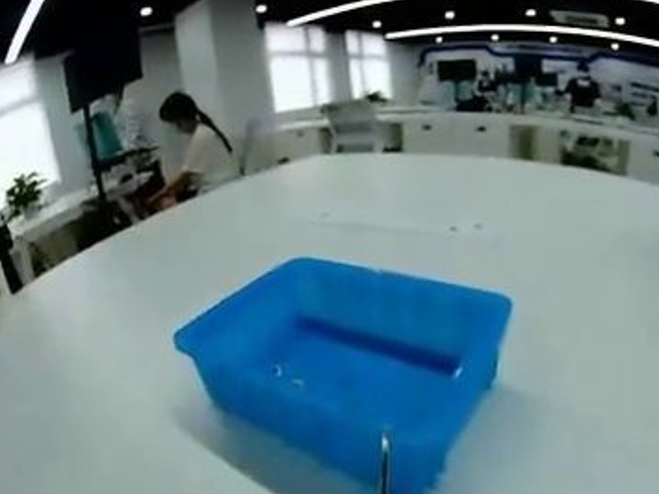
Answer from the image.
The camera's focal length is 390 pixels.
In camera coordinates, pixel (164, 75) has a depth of 4.409 meters.
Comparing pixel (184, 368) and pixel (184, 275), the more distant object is pixel (184, 275).
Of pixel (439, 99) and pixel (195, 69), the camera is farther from pixel (439, 99).
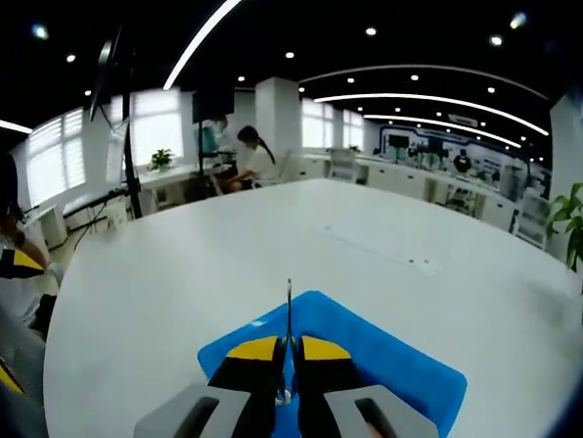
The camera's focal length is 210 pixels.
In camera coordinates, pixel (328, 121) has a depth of 5.492 meters.
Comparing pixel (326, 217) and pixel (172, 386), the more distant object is pixel (326, 217).
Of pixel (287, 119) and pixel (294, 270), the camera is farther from pixel (287, 119).
